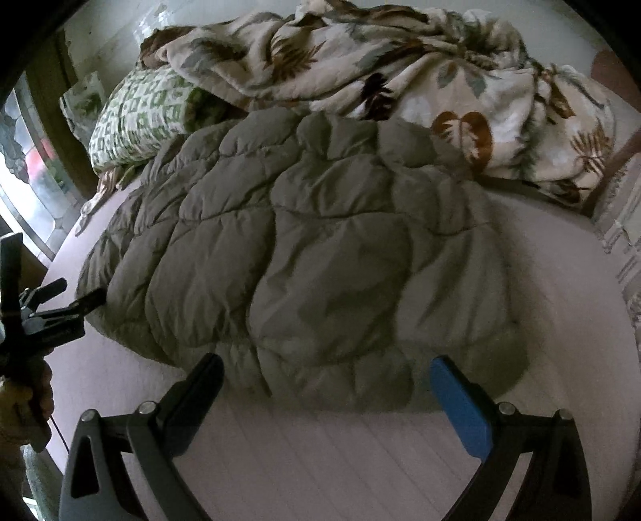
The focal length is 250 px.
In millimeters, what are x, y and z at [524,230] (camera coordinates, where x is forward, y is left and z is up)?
(294, -324, 83)

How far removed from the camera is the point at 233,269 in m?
0.153

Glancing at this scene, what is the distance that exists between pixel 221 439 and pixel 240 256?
0.171 metres

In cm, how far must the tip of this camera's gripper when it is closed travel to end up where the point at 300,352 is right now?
2.2

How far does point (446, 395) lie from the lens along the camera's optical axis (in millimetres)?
88

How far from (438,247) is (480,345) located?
8.0cm

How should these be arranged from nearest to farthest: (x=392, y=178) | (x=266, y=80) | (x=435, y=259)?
1. (x=435, y=259)
2. (x=392, y=178)
3. (x=266, y=80)

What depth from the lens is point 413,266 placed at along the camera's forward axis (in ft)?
0.536

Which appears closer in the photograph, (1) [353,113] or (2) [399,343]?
(2) [399,343]

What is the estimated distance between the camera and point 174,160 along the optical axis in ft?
0.813

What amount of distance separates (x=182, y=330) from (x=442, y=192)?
0.831ft

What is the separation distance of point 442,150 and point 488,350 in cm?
23.0

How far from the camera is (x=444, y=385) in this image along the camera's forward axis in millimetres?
92

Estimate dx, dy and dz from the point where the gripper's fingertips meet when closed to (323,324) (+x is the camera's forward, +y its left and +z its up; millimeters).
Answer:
(16, 1, 11)

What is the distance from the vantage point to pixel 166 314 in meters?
0.156

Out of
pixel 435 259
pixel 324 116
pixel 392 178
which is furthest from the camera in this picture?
pixel 324 116

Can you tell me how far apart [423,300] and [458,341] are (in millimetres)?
37

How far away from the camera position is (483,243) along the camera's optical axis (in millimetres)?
177

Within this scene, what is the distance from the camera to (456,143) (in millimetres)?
308

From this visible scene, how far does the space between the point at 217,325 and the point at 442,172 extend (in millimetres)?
255

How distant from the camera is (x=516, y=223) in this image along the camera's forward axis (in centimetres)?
30.2

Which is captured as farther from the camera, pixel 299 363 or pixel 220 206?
pixel 220 206

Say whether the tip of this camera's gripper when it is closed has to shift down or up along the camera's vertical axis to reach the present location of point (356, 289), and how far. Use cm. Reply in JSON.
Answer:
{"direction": "up", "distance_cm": 3.2}

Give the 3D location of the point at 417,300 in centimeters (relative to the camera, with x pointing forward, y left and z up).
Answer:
(15.4, -6.1, -1.2)

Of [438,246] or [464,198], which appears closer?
[438,246]

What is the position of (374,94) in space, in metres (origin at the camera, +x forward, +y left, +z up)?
(0.303, -0.080, 0.298)

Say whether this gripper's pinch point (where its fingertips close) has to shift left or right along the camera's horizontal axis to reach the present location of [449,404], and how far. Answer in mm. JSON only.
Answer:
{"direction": "right", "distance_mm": 51}
